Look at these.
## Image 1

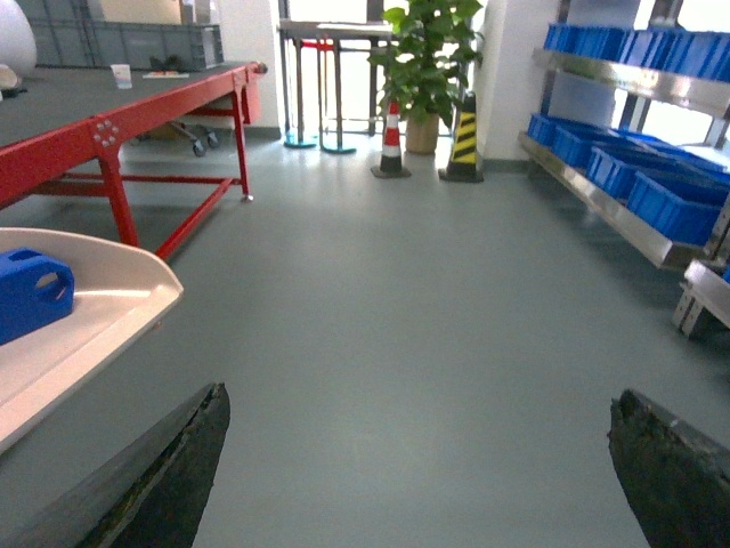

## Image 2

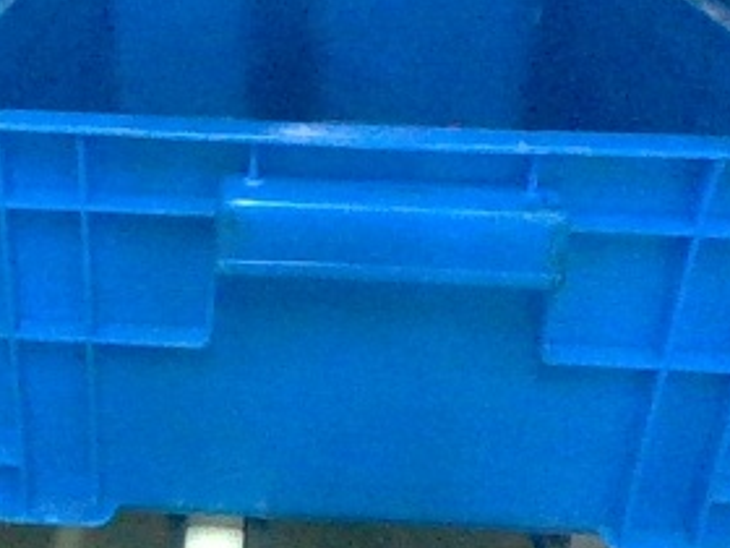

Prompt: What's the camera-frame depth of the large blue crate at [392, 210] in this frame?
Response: 12.4 inches

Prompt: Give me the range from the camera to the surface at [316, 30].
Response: 28.8 inches

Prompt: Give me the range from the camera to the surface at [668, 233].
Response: 13.4 inches

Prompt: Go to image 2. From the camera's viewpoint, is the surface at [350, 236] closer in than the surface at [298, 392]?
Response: Yes

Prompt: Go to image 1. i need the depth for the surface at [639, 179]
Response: 81.0 inches

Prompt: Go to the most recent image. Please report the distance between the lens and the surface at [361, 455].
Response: 15.1 inches

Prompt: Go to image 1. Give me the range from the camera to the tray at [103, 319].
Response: 12.3 inches

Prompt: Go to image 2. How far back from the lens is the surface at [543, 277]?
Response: 13.0 inches

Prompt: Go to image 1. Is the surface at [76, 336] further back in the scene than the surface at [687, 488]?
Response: Yes

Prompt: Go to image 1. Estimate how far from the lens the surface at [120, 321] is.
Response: 11.6 inches

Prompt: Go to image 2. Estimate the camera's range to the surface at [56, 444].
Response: 14.5 inches

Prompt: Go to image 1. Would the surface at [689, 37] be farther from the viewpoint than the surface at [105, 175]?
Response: Yes

